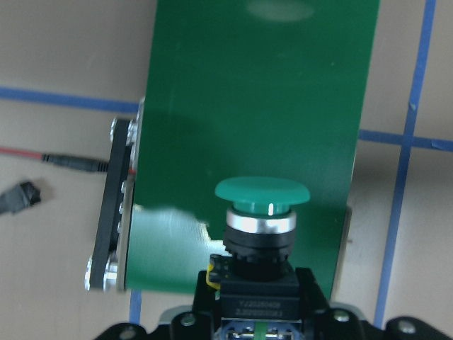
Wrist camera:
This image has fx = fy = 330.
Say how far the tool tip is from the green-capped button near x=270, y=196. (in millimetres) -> 52
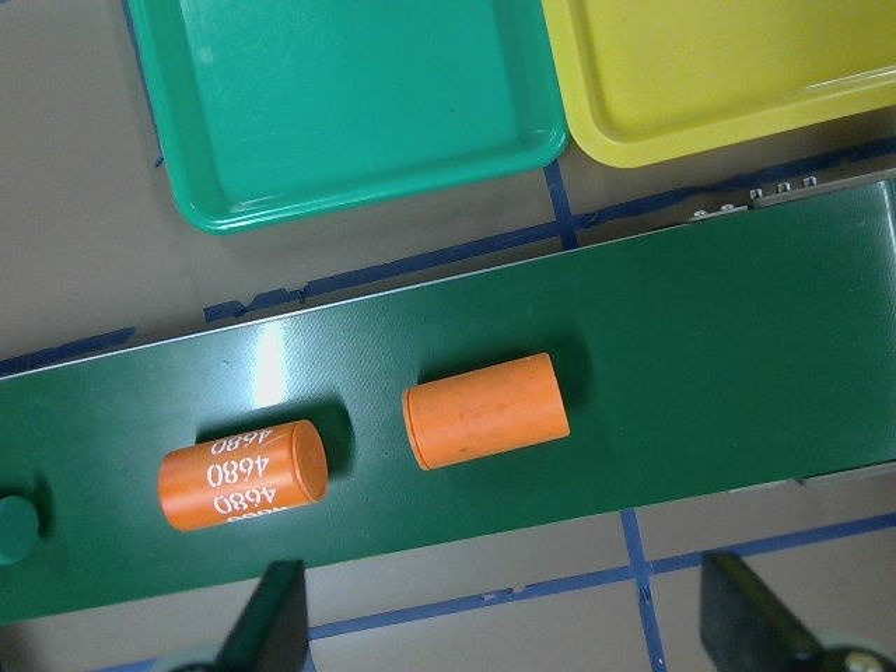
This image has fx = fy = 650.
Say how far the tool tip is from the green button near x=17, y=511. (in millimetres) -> 360
